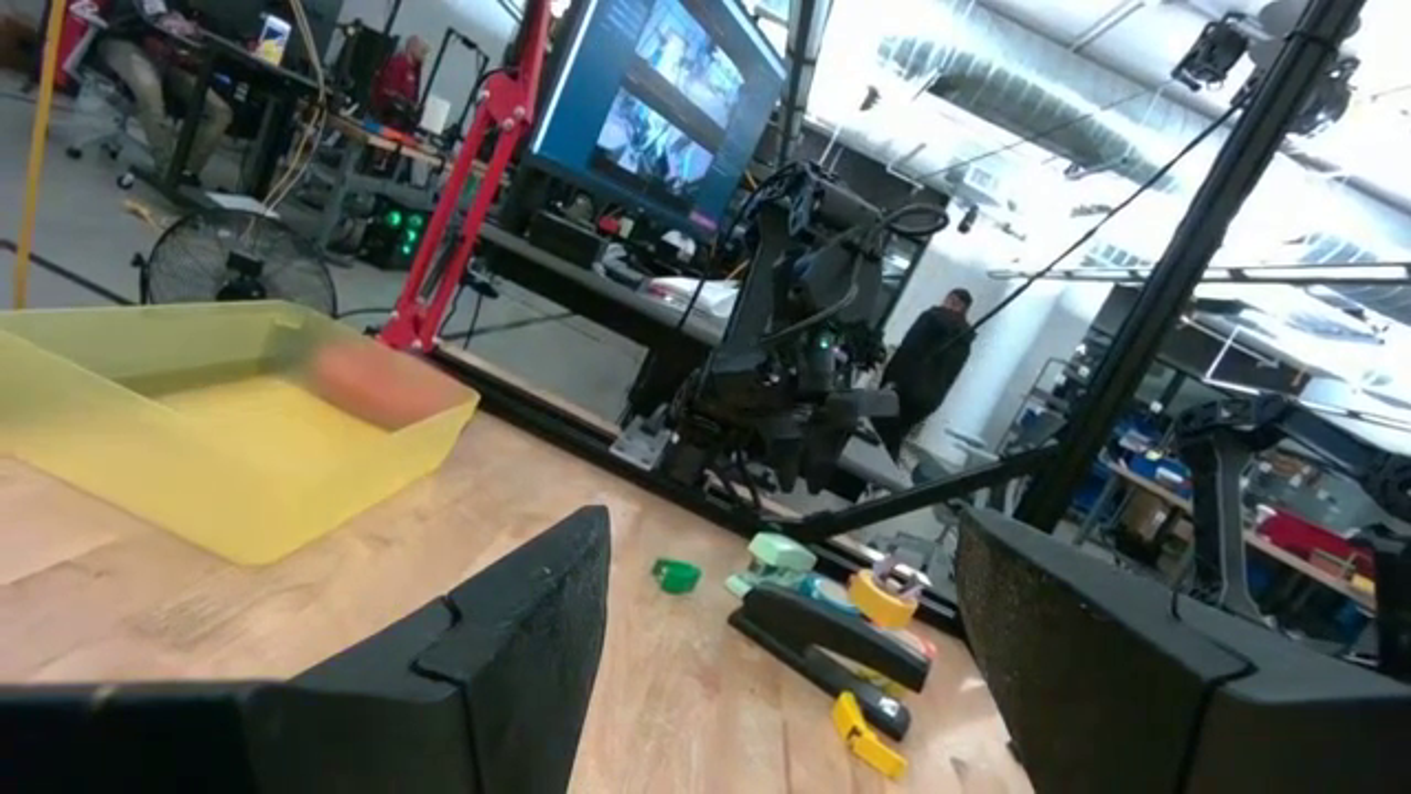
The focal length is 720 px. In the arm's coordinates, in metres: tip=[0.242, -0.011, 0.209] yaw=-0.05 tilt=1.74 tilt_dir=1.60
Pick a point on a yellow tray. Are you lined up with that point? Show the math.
Yellow tray: pixel (135, 417)
Spot straight below the gripper: below the picture
Error right in the picture ≈ -0.263 m
Error up in the picture ≈ 0.247 m
Picture right, in the arm's axes = (cos(yaw), sin(yaw)) = (cos(-0.05), sin(-0.05)) = (0.999, -0.050)
Picture up, in the arm's axes = (-sin(yaw), cos(yaw)) = (0.050, 0.999)
Move = error right * picture right + error up * picture up = -0.263 * (0.999, -0.050) + 0.247 * (0.050, 0.999) = (-0.250, 0.260) m
Target = tip + move = (0.242, -0.011) + (-0.250, 0.260) = (-0.008, 0.249) m
Length of the move = sqrt((-0.250)^2 + 0.260^2) = 0.361 m
Lined up (within 0.02 m)? 0.361 >= 0.02, so no
